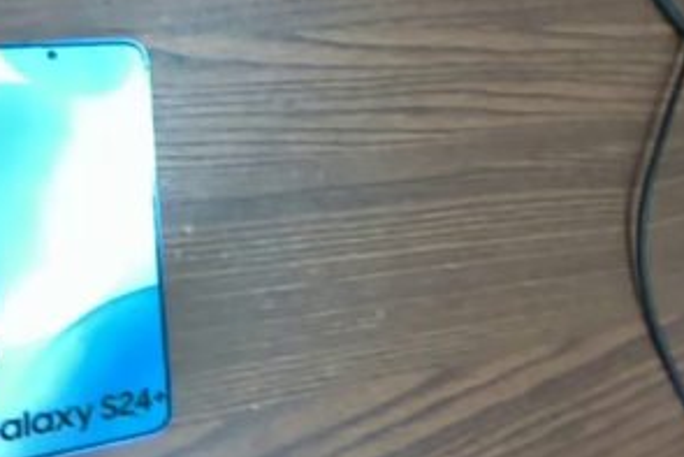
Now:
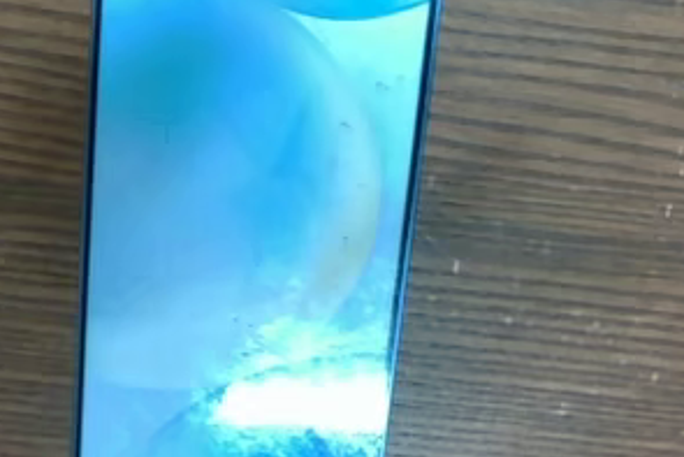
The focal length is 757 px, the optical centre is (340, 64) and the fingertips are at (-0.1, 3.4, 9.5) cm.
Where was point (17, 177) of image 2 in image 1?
out of view
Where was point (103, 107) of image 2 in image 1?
out of view
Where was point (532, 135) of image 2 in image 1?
[213, 145]
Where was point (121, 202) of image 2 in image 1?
out of view
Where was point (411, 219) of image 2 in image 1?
[158, 206]
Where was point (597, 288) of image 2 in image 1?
[268, 225]
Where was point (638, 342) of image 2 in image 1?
[299, 252]
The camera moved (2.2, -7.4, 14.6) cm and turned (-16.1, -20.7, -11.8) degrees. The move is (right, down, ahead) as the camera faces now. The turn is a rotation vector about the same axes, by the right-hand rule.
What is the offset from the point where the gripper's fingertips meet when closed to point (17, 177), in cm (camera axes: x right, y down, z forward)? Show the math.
Match in image 1: out of view, so can't triangulate
Depth by eye ≈ 17.9 cm
Right of the camera = (x − centre x) × depth / focal length = (17 − 340) × 17.9 / 757 = -7.6 cm
Down from the camera = (y − centre y) × depth / focal length = (177 − 64) × 17.9 / 757 = 2.7 cm
Offset = (right, down, depth) − fingertips = (-7.6, 2.7, 17.9) − (-0.1, 3.4, 9.5) = (-7.5, -0.7, 8.4) cm
Between the fingers? no
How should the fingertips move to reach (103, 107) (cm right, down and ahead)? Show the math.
Match in image 1: out of view, so can't triangulate
Depth by eye ≈ 16.8 cm
Right of the camera = (x − centre x) × depth / focal length = (103 − 340) × 16.8 / 757 = -5.3 cm
Down from the camera = (y − centre y) × depth / focal length = (107 − 64) × 16.8 / 757 = 1.0 cm
Offset = (right, down, depth) − fingertips = (-5.3, 1.0, 16.8) − (-0.1, 3.4, 9.5) = (-5.2, -2.4, 7.3) cm
Between the fingers? no
